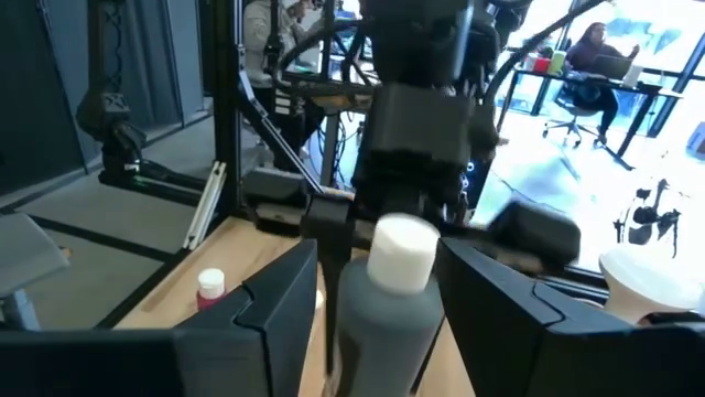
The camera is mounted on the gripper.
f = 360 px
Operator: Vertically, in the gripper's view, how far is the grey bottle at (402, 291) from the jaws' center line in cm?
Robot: down: 0.3
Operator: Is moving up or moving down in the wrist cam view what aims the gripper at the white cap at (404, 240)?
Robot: up
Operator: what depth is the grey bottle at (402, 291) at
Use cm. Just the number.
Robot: 9.8
